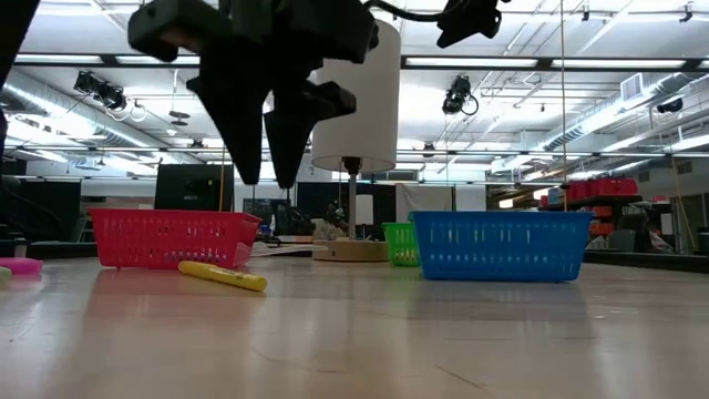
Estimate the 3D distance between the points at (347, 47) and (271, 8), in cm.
5.6
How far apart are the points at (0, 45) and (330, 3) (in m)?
0.38
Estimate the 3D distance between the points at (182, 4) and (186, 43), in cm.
3.5
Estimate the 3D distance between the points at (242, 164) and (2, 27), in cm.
33.3
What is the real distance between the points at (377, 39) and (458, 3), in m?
0.20
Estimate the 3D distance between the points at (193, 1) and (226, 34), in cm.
2.3
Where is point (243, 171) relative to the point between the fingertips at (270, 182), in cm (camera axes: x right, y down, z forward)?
-1.6, -0.7, -1.7
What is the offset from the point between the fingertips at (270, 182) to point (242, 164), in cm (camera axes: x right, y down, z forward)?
-1.6, -1.2, -1.8
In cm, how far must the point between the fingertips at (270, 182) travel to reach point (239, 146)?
3.5
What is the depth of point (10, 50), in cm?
37.7
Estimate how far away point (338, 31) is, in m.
0.23
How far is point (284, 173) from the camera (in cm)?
28.7
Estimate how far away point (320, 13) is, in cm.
22.6
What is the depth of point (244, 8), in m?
0.26
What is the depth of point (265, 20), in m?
0.24
